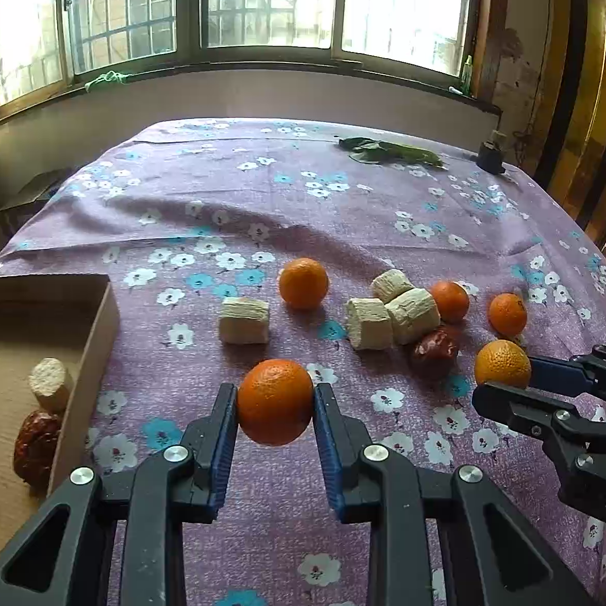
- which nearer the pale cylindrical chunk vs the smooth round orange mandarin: the smooth round orange mandarin
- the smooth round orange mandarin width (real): 0.028m
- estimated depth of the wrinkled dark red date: 0.121m
